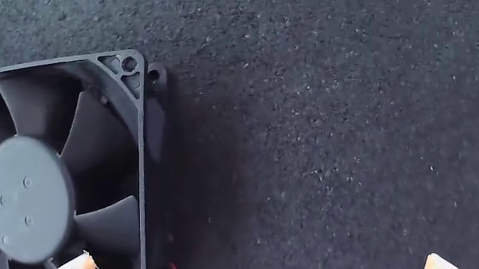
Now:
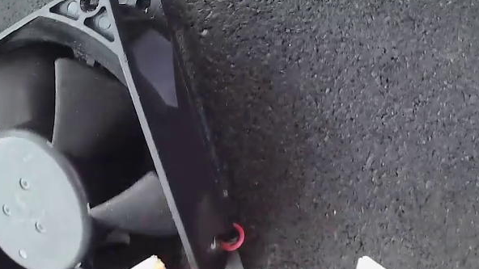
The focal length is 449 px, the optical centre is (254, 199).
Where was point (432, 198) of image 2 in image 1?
[287, 206]
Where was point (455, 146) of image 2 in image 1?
[304, 162]
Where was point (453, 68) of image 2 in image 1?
[299, 99]
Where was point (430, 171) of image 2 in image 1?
[283, 184]
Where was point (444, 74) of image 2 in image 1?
[292, 105]
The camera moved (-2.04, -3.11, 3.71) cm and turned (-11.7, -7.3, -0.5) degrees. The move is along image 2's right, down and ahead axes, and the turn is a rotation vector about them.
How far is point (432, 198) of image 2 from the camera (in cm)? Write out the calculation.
Match in image 1: (287, 206)
Lens distortion: too large to triangulate
Depth by eye ≈ 12.8 cm
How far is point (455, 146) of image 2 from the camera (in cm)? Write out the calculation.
Match in image 1: (304, 162)
Lens distortion: too large to triangulate
Depth by eye ≈ 12.1 cm
